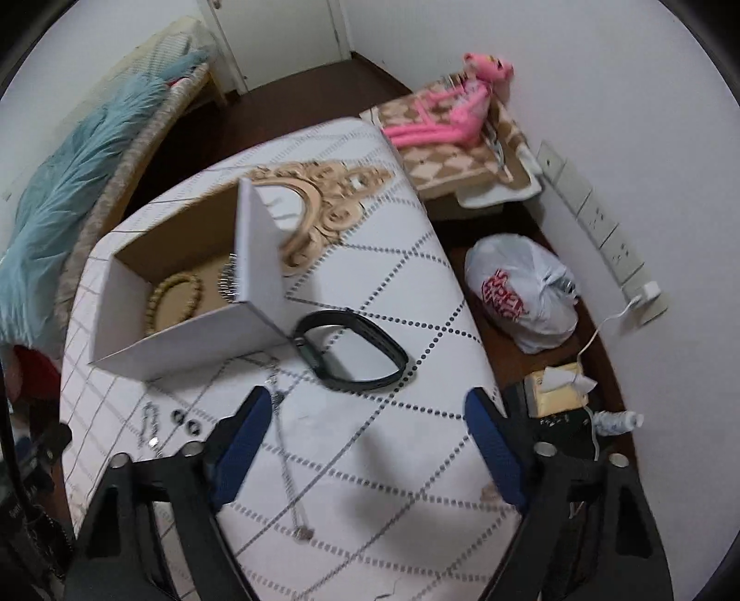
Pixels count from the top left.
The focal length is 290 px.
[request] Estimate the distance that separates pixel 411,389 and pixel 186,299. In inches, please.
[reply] 9.1 inches.
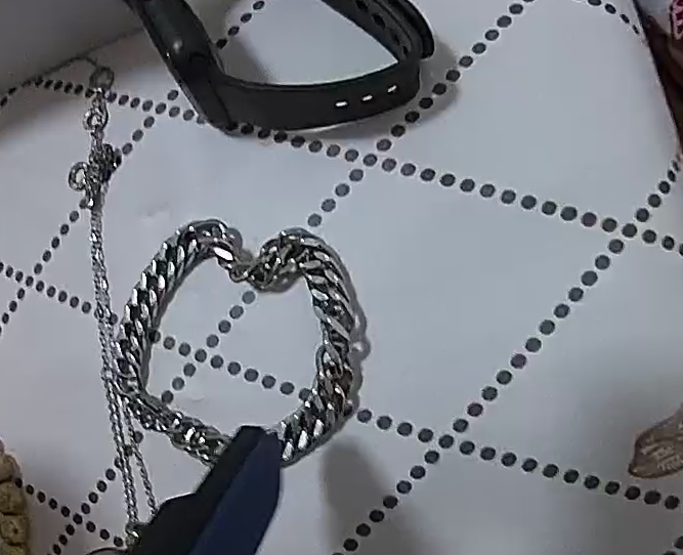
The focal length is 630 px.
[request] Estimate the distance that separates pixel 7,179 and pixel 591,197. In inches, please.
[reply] 6.8 inches.
